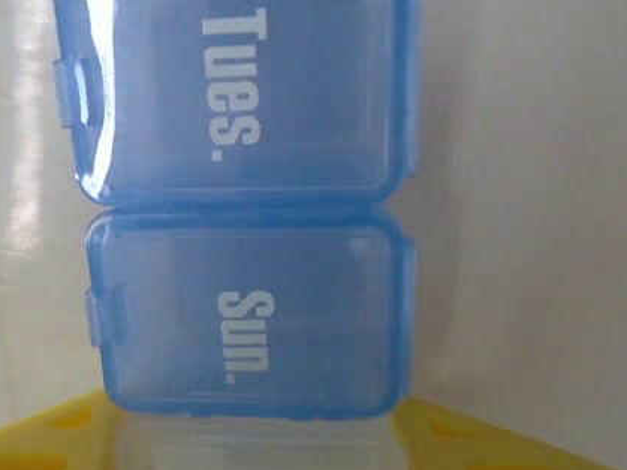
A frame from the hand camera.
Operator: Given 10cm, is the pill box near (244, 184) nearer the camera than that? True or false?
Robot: true
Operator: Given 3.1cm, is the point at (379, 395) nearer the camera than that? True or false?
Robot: false
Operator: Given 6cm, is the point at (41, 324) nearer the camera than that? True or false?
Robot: false
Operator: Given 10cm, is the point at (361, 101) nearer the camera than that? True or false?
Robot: true
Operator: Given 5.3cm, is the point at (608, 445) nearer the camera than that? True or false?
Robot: false
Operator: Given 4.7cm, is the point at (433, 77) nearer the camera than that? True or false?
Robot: false
